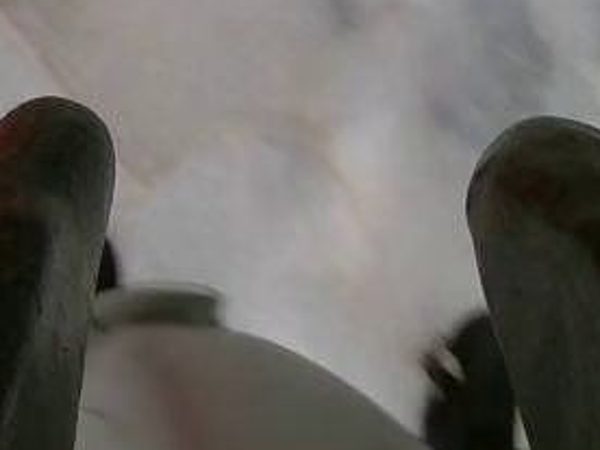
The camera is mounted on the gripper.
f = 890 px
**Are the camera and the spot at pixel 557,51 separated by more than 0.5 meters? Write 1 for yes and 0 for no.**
1

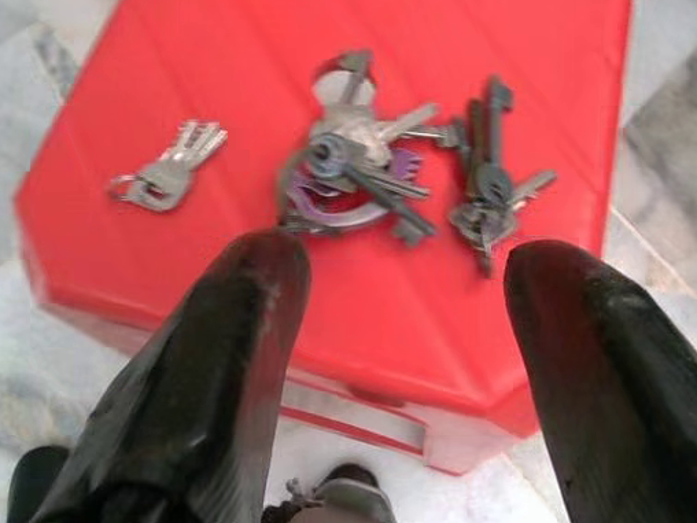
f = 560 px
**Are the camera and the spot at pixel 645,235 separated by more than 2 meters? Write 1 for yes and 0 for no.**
0

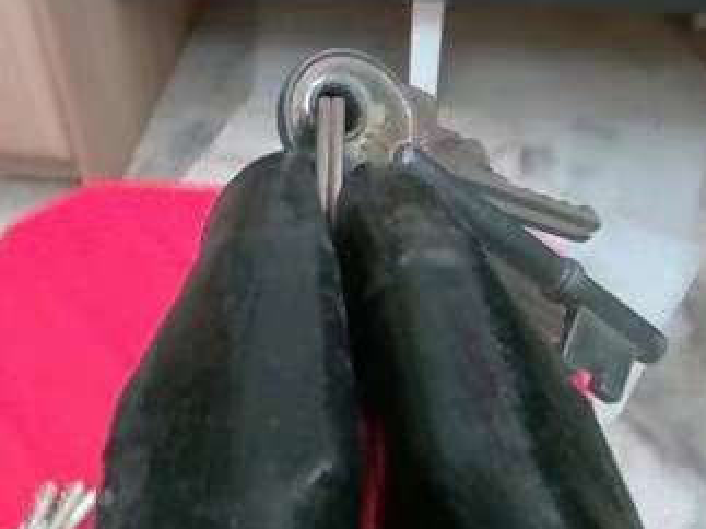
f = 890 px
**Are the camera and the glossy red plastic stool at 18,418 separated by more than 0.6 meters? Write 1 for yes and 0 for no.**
0

